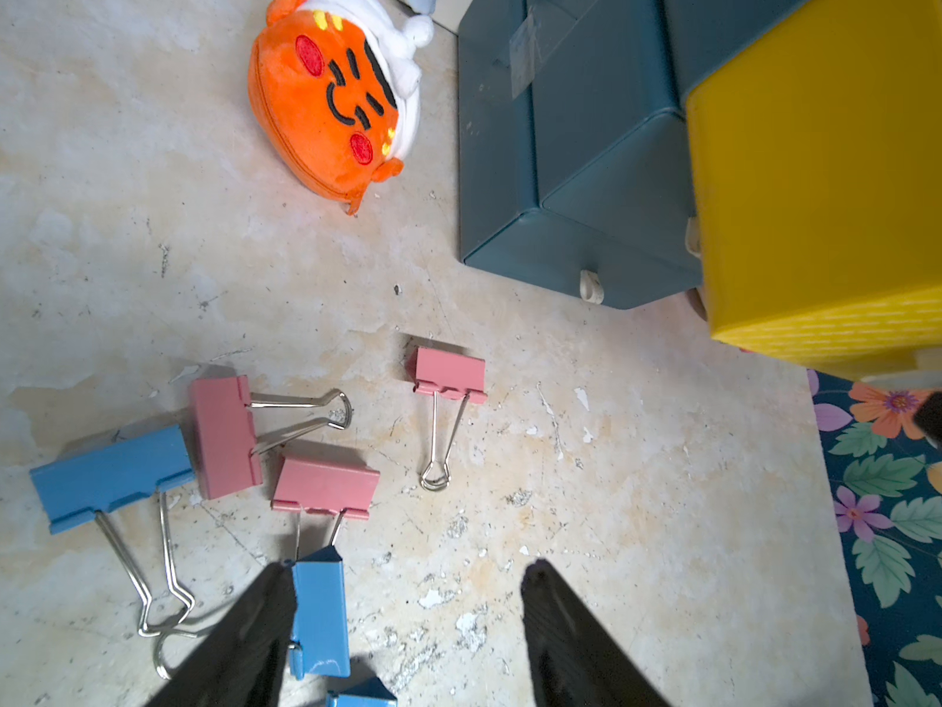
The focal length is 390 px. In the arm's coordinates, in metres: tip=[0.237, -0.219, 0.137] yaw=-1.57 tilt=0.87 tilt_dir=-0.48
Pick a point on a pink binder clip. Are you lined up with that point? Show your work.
Pink binder clip: pixel (326, 486)
Going straight down, the gripper lands at: (296, 525)
Gap right in the picture ≈ 0.010 m
Gap up in the picture ≈ 0.017 m
Picture right, in the arm's axes = (cos(yaw), sin(yaw)) = (cos(-1.57), sin(-1.57)) = (0.001, -1.000)
Picture up, in the arm's axes = (-sin(yaw), cos(yaw)) = (1.000, 0.001)
Move = gap right · picture right + gap up · picture up = 0.010 · (0.001, -1.000) + 0.017 · (1.000, 0.001) = (0.017, -0.010) m
New position = tip + move = (0.237, -0.219) + (0.017, -0.010) = (0.254, -0.229) m
Length of the move = √(0.017² + (-0.010)²) = 0.01972 m
Lined up (within 0.02 m)? 0.01972 < 0.02, so yes
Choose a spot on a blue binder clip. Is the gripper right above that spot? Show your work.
Blue binder clip: pixel (320, 611)
Going straight down, the gripper lands at: (296, 525)
Gap right in the picture ≈ 0.009 m
Gap up in the picture ≈ -0.035 m
Picture right, in the arm's axes = (cos(yaw), sin(yaw)) = (cos(-1.57), sin(-1.57)) = (0.001, -1.000)
Picture up, in the arm's axes = (-sin(yaw), cos(yaw)) = (1.000, 0.001)
Move = gap right · picture right + gap up · picture up = 0.009 · (0.001, -1.000) + (-0.035) · (1.000, 0.001) = (-0.035, -0.009) m
New position = tip + move = (0.237, -0.219) + (-0.035, -0.009) = (0.202, -0.228) m
Length of the move = √((-0.035)² + (-0.009)²) = 0.036 m
Lined up (within 0.02 m)? 0.036 ≥ 0.02, so no
